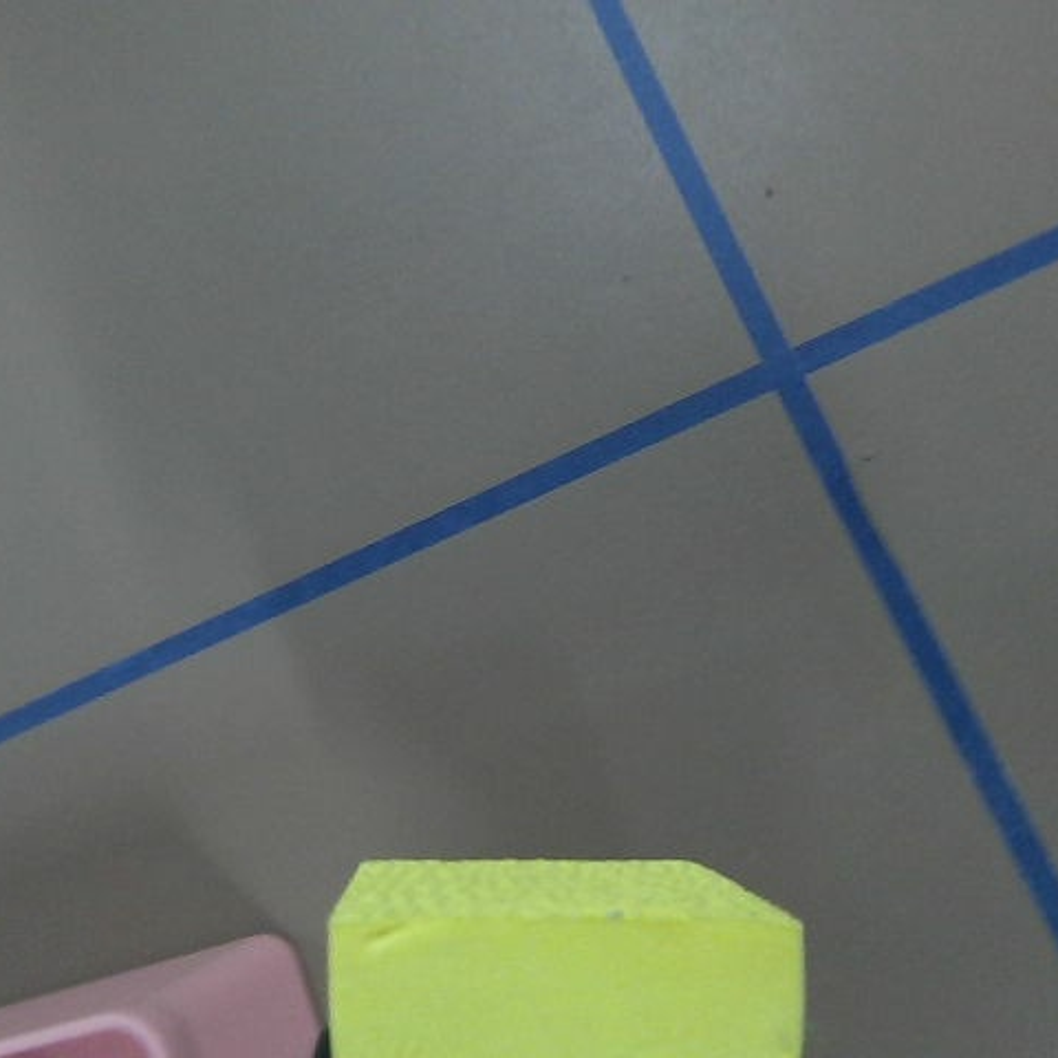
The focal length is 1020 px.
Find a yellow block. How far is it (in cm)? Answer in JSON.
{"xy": [472, 957], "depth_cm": 12.7}
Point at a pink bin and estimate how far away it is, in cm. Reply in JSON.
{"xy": [232, 1001], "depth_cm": 30.9}
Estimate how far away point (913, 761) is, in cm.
32.3
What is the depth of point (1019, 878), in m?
0.314
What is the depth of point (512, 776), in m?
0.355
